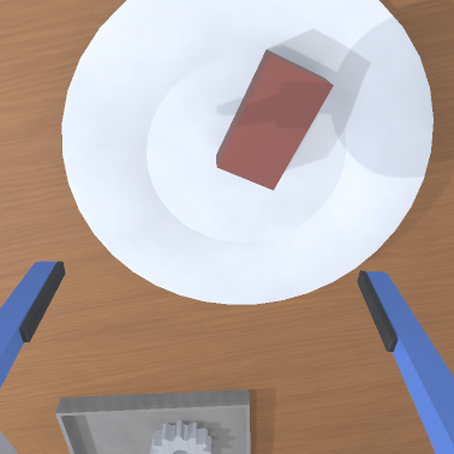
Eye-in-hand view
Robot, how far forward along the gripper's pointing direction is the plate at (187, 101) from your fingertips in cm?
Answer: 12.4
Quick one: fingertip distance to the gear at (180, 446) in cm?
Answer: 30.4
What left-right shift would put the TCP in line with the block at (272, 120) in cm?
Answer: right by 2.9
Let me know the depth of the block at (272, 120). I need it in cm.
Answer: 21.0
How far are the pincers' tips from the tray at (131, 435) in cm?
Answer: 32.3
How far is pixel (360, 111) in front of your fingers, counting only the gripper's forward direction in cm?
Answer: 12.2
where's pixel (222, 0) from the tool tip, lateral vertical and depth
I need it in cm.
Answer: right by 0.3, up by 7.0, forward by 11.7
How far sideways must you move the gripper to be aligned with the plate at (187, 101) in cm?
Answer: left by 1.6
